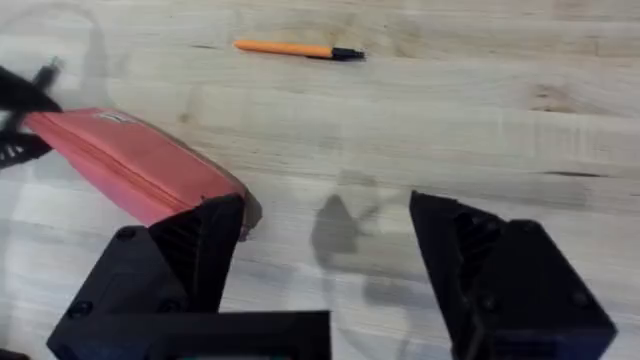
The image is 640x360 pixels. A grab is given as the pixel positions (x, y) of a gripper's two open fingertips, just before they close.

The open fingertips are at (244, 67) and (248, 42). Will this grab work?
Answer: No

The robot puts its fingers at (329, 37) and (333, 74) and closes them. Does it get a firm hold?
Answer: Yes

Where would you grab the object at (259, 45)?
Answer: [[299, 65], [305, 39]]

